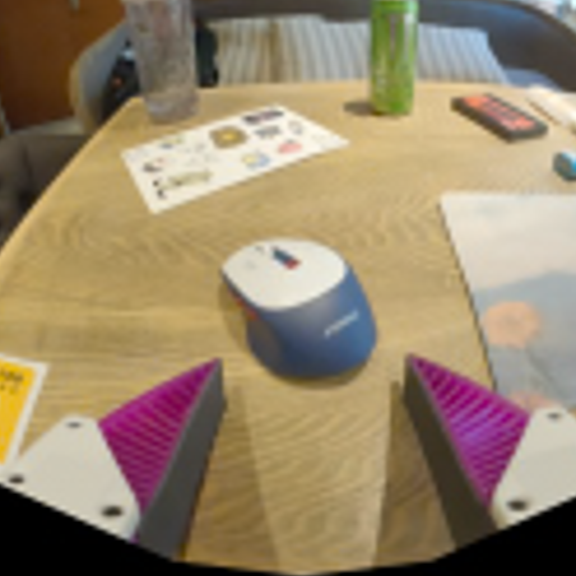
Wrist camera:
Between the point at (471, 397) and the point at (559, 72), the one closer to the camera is the point at (471, 397).
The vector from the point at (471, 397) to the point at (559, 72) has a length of 159 cm.
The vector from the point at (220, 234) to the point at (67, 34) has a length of 319 cm.
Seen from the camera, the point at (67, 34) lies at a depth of 233 cm.
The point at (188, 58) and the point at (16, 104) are 328 cm apart.
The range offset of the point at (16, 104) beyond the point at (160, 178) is 222 cm.
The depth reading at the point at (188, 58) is 45 cm.
